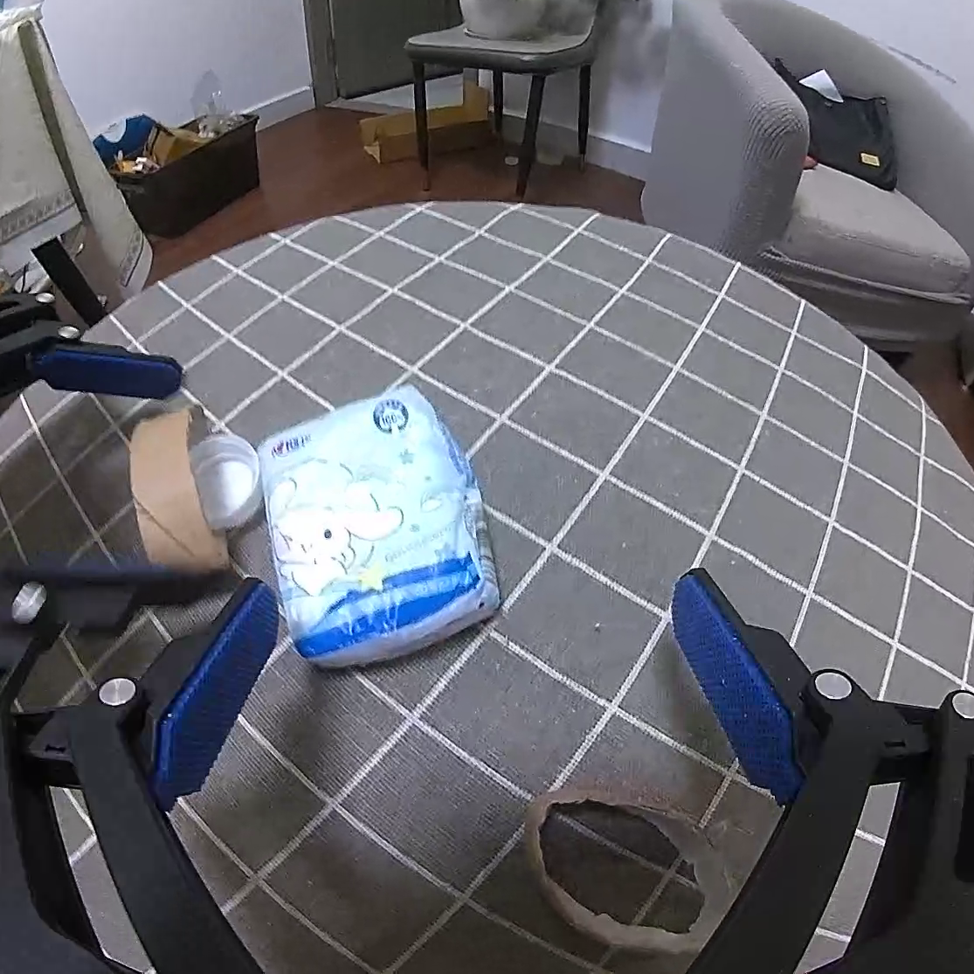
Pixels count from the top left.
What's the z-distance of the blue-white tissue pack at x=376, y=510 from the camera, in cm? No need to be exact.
About 15cm.

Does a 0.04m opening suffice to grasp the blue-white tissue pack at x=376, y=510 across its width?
no

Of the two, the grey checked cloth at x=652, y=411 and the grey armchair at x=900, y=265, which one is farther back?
The grey armchair lies farther out.

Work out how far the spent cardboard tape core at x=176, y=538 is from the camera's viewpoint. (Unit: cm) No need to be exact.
It's about 13cm away.

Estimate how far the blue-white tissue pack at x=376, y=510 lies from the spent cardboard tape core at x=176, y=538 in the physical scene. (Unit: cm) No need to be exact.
About 6cm apart.

